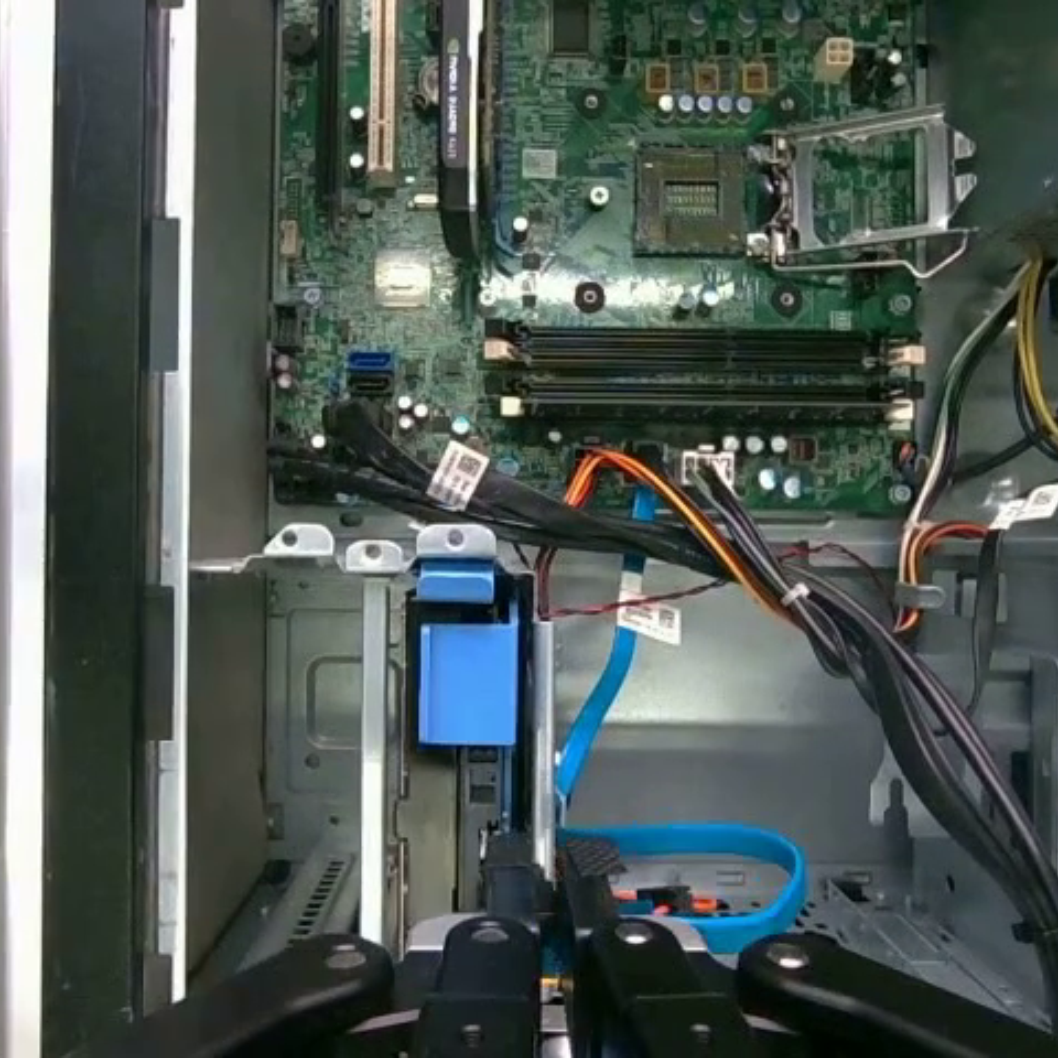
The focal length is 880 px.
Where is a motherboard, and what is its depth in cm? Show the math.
Pixel: (532, 208)
Edge pixels: (277, 249), (874, 257)
Size in the image = √((874 − 277)² + (257 − 249)²) = 597 px
Actual size ≈ 22.3 cm
Distance from the camera = focal length × actual size ÷ size in the image = 880 × 22.3 ÷ 597 = 32.9 cm
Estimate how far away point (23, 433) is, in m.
0.352
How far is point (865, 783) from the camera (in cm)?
34.6
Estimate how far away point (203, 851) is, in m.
0.250
